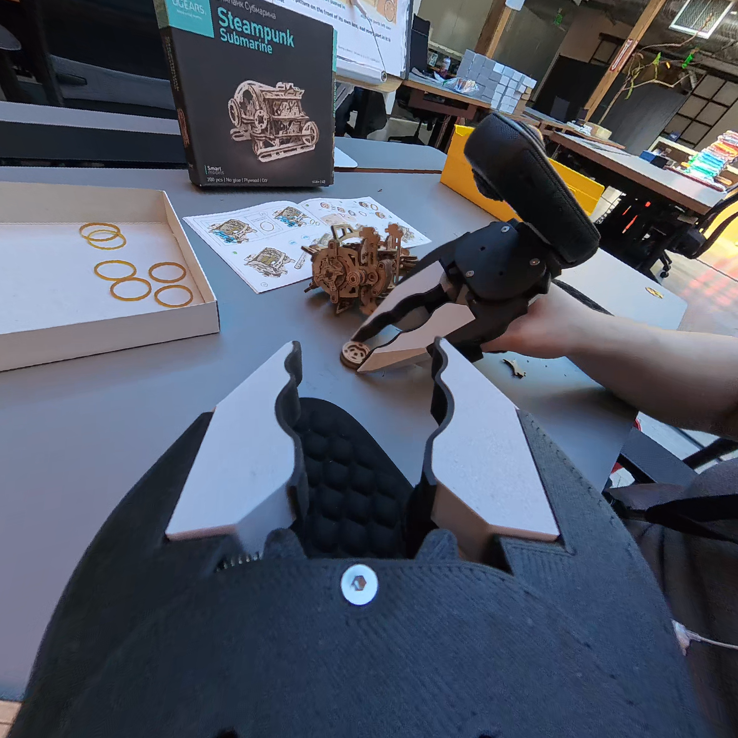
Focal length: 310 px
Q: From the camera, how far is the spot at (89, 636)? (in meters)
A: 0.048
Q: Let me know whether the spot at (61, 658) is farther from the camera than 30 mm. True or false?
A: true
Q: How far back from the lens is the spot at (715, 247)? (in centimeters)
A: 483.0
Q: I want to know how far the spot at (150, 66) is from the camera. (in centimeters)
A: 95.3
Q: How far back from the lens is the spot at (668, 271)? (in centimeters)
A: 345.8
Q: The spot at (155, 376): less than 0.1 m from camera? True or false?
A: false
